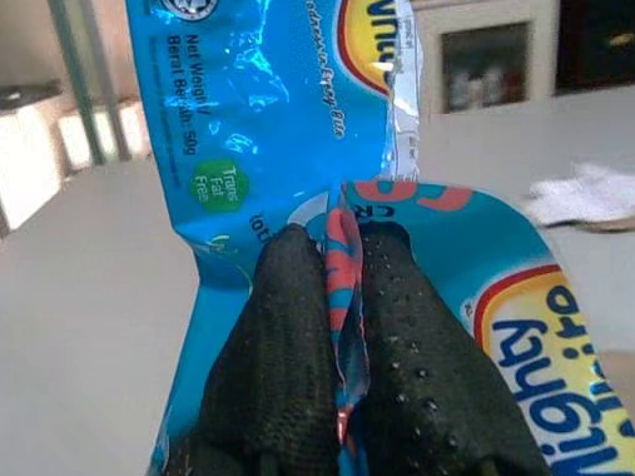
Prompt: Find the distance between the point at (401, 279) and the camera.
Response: The camera is 2.9 inches from the point at (401, 279).

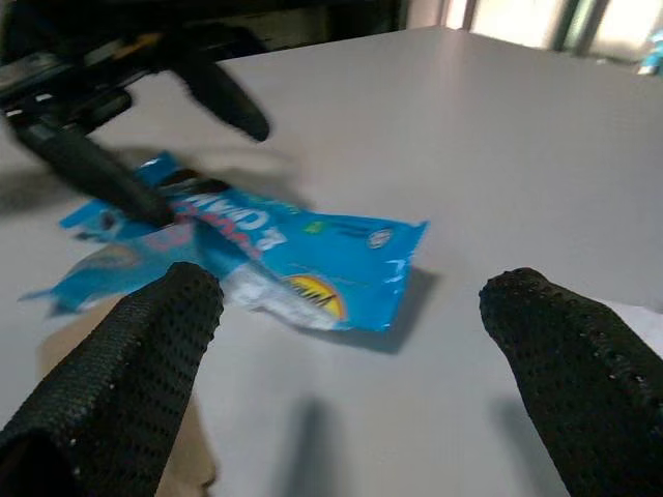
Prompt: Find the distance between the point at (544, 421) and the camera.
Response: The camera is 3.1 inches from the point at (544, 421).

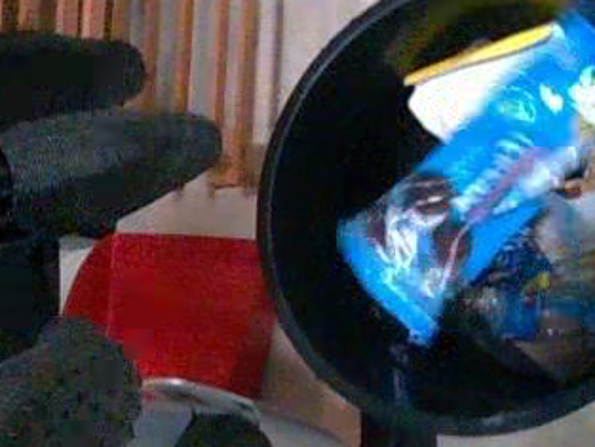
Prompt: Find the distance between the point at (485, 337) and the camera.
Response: The camera is 20.6 inches from the point at (485, 337).

